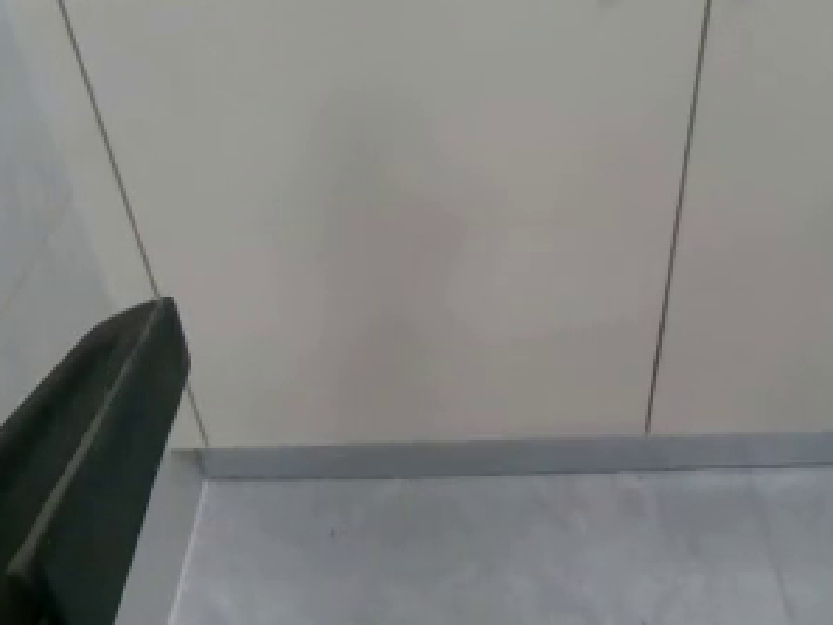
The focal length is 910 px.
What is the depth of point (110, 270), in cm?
67.5
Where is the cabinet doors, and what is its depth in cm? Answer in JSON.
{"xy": [405, 130], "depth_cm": 60.6}
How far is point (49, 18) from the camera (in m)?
0.551
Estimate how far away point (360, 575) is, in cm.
84.6
